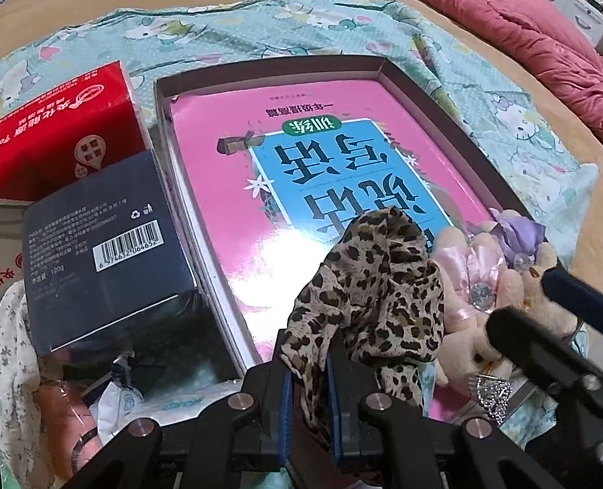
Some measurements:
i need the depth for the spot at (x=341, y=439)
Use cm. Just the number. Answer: 6.7
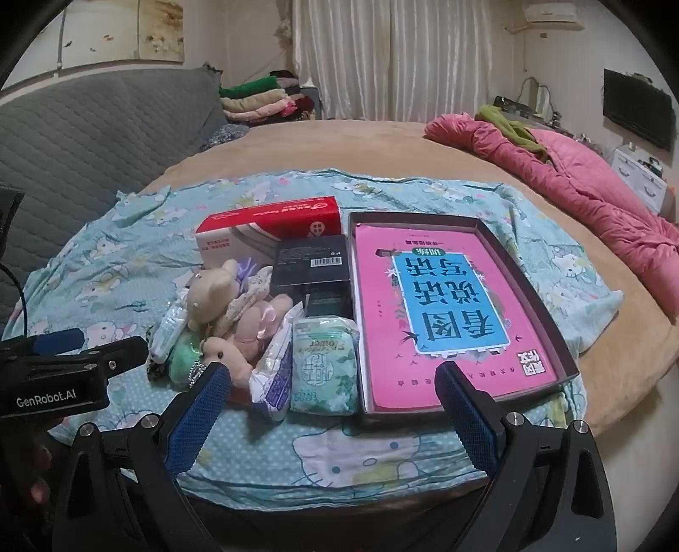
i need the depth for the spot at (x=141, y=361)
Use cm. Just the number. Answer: 13.0
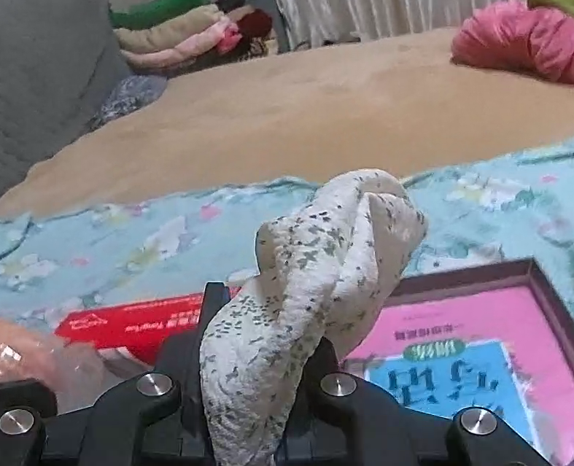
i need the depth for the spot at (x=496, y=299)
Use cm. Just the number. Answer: 37.6
